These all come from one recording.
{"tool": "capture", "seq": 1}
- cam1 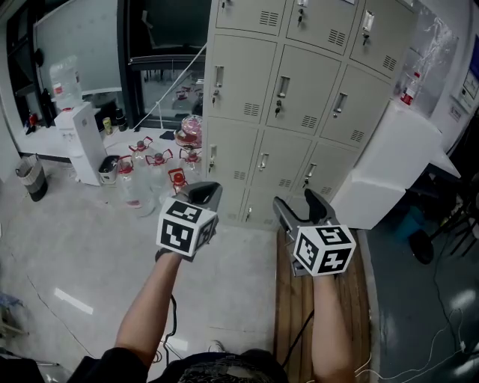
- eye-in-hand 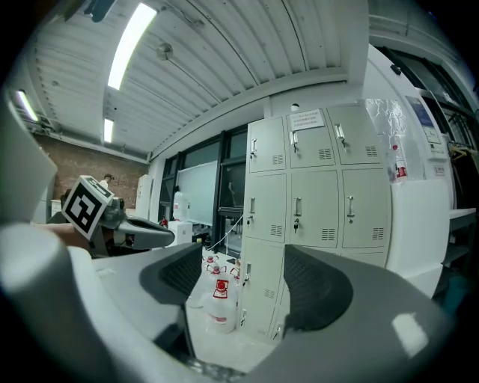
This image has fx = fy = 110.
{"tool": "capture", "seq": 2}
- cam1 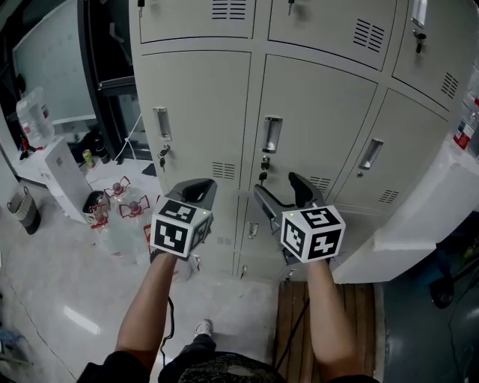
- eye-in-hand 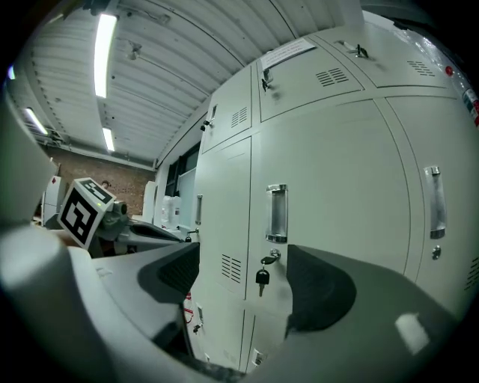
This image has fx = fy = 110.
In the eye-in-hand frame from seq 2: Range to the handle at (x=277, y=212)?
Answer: The camera is separated from the handle at (x=277, y=212) by 0.21 m.
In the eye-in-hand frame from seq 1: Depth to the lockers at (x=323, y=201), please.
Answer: The lockers at (x=323, y=201) sit 0.53 m from the camera.
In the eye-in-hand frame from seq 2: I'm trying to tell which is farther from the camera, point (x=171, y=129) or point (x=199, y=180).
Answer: Of point (x=171, y=129) and point (x=199, y=180), the more distant from the viewpoint is point (x=171, y=129).
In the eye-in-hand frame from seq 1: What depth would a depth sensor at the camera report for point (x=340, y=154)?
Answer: The distance between the camera and point (x=340, y=154) comes out to 0.50 m.
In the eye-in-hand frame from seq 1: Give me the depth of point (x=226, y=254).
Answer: The distance from the camera to point (x=226, y=254) is 1.62 m.
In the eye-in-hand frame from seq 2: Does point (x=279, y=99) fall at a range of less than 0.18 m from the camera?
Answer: no
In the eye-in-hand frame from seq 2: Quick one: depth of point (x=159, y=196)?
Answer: The distance between the lens and point (x=159, y=196) is 3.08 m.
